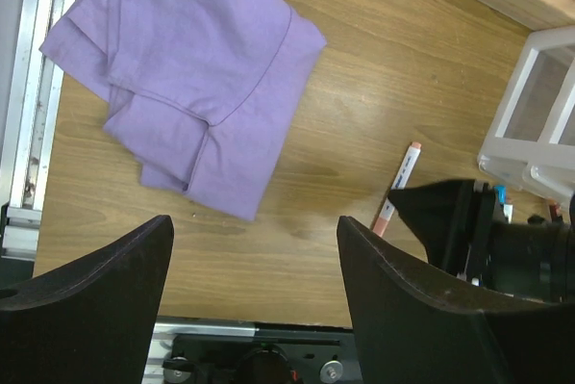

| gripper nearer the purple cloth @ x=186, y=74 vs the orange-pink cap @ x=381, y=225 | purple cloth |
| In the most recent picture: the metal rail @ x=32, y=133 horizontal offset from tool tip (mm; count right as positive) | -209 |
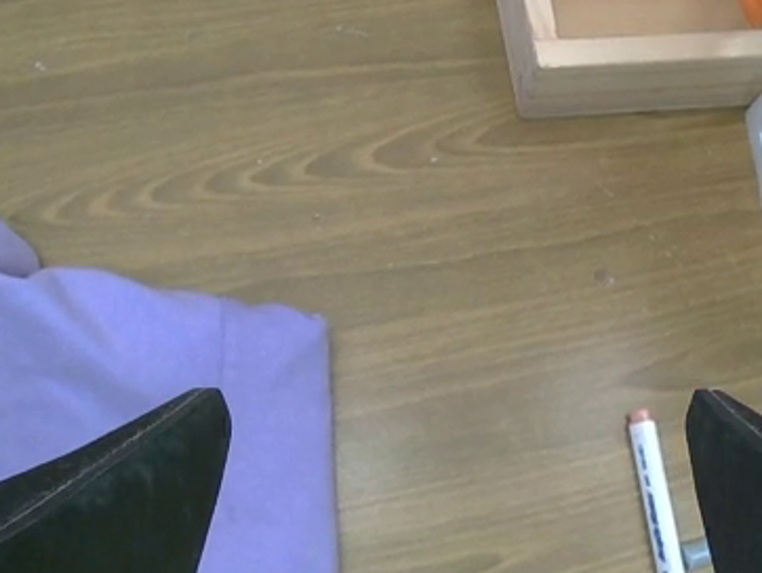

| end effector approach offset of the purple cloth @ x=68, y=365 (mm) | 117 |
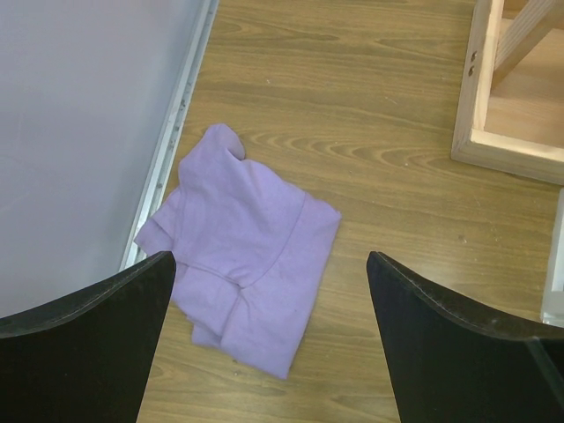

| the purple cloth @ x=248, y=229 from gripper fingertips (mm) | 228 |
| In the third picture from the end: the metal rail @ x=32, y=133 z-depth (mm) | 338 |
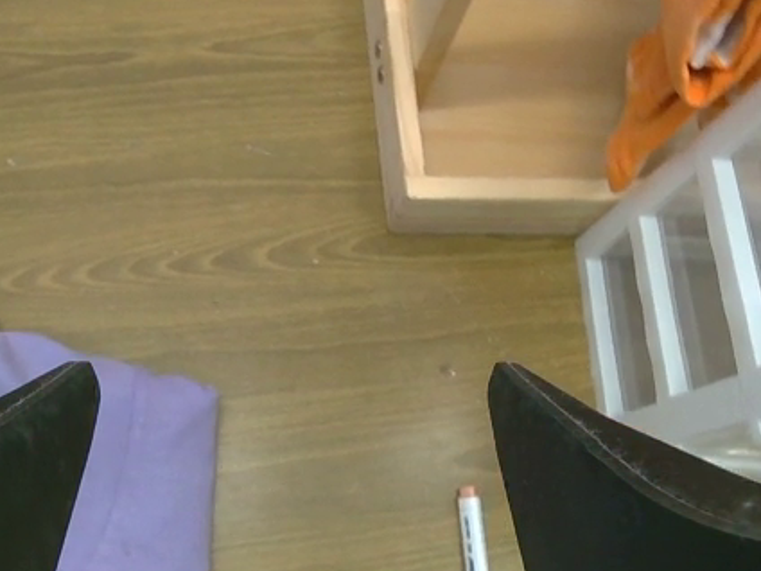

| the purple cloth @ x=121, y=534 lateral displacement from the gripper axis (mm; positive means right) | -95 |
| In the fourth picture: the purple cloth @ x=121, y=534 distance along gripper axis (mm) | 52 |
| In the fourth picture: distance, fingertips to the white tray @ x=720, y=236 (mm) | 287 |
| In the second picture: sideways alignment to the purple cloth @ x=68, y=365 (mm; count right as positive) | -168 |
